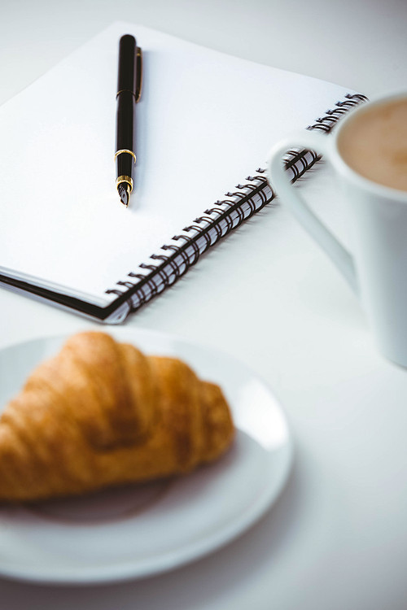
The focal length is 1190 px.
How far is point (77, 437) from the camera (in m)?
0.468
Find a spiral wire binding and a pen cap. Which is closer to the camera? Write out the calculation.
Spiral wire binding: at (218, 223), depth ≈ 62.0 cm
Pen cap: at (127, 64), depth ≈ 74.7 cm
Depths: 62.0 < 74.7
Answer: spiral wire binding
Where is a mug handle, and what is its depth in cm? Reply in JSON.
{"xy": [301, 204], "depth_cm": 55.3}
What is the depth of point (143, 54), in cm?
77.9
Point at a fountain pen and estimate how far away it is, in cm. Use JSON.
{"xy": [126, 114], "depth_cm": 70.2}
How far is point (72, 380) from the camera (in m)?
0.473
